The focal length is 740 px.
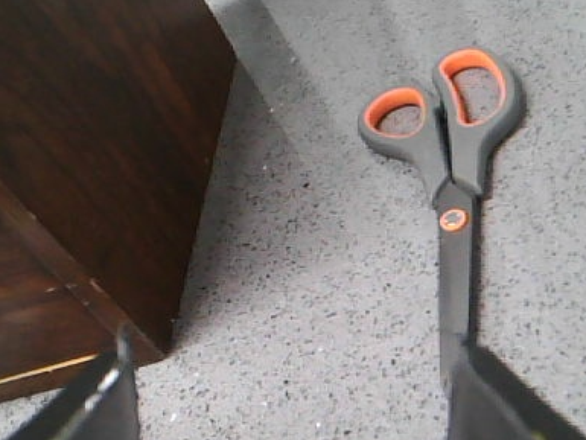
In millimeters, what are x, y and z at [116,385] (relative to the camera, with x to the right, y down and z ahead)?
(-24, 23, 104)

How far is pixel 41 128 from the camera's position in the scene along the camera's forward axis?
0.247 m

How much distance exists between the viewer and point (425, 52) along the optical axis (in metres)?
0.351

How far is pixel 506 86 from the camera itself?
292mm

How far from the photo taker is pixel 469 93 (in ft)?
1.025

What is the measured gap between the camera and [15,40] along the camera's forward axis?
0.806 feet

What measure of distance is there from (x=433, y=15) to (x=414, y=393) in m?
0.210

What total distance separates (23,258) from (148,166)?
0.074m

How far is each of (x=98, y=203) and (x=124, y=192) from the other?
1.9 centimetres

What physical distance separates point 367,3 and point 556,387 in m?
0.261

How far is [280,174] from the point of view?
33.9 centimetres

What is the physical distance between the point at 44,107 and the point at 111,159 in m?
0.037

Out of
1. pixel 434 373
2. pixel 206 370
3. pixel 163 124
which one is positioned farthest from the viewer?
pixel 163 124

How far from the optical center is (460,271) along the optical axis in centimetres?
24.6

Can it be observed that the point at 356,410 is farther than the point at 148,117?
No

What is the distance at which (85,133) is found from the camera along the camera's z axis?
269 millimetres

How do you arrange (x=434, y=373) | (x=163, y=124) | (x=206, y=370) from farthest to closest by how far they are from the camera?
(x=163, y=124) → (x=206, y=370) → (x=434, y=373)

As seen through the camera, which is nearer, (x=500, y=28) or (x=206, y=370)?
(x=206, y=370)

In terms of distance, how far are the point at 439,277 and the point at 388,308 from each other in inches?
0.83

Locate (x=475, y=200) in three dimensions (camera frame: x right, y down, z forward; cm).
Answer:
(6.5, -0.7, 26.6)

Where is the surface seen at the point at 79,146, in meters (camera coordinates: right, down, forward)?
(-0.076, -0.026, 0.264)

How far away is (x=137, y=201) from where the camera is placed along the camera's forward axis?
292 millimetres

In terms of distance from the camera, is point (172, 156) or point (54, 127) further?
point (172, 156)
